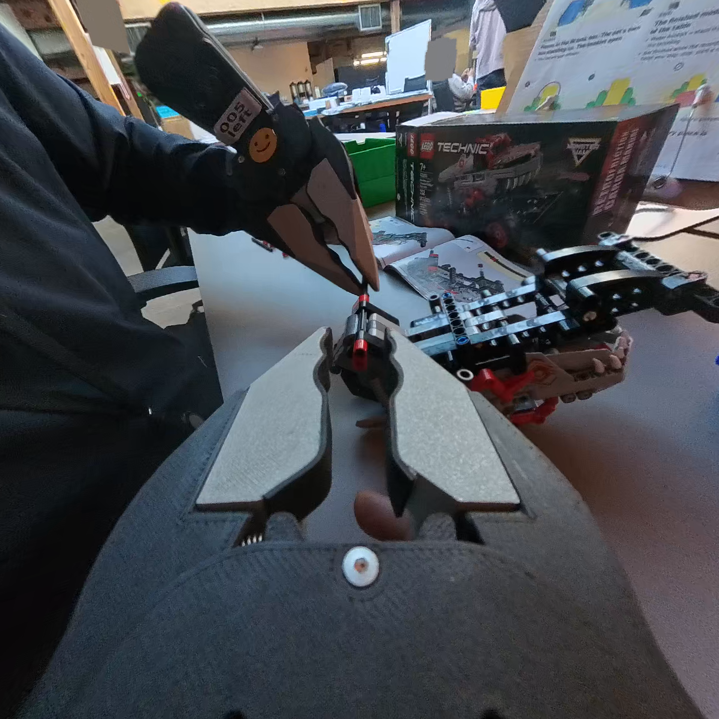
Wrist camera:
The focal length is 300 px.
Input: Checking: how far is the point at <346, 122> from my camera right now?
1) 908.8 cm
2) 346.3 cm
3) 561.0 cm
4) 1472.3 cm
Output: 2)
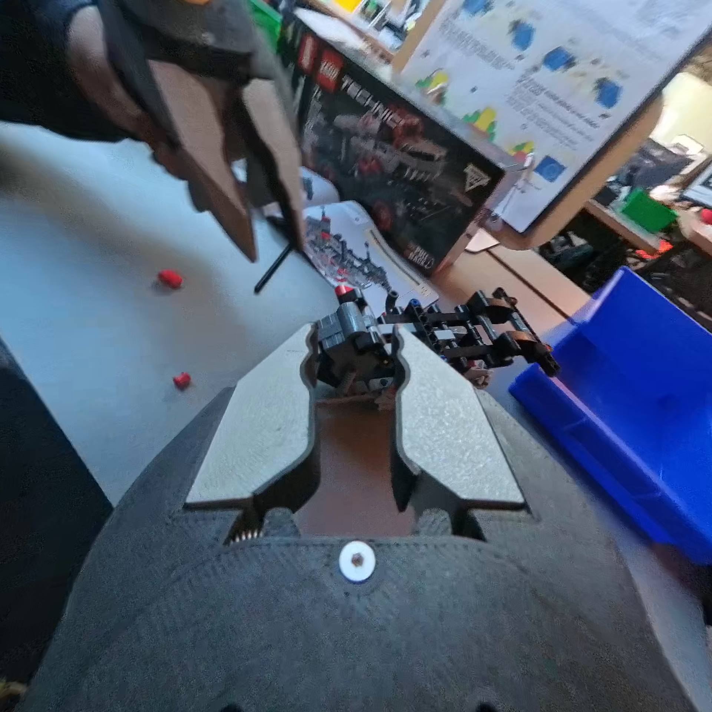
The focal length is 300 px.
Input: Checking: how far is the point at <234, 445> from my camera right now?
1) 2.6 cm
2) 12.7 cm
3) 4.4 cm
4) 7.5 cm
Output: 4)
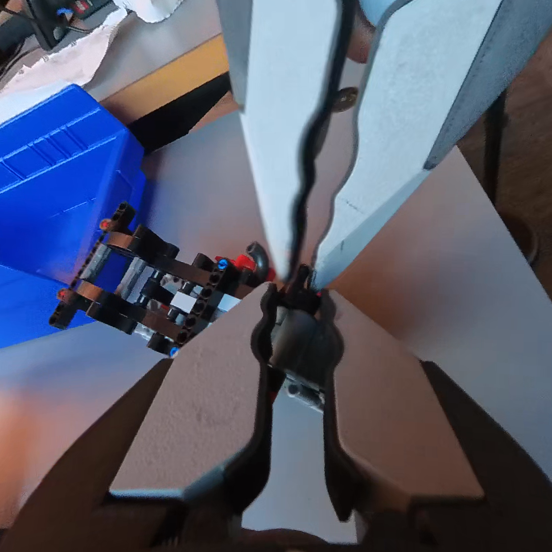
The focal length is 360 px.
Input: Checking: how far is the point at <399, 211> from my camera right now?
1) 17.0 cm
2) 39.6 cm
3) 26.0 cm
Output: 3)
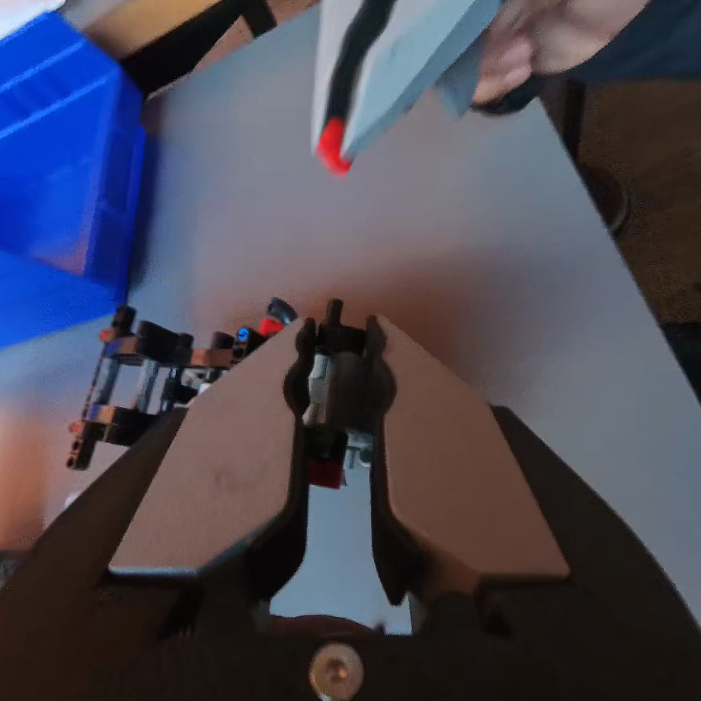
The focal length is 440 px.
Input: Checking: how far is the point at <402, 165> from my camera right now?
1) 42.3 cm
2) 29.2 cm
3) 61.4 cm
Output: 2)
